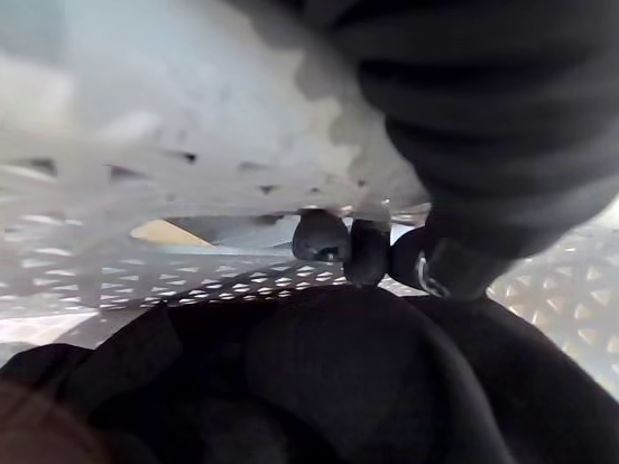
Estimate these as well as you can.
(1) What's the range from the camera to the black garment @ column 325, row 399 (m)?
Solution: 0.100 metres, roughly.
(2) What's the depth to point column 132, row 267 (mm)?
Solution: The depth is 107 millimetres.
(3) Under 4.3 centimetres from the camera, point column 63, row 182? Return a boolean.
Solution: False
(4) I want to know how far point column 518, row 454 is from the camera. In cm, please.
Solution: The depth is 10.3 centimetres.
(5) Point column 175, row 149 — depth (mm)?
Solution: Maybe 62 millimetres.
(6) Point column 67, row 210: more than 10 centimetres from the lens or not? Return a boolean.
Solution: False
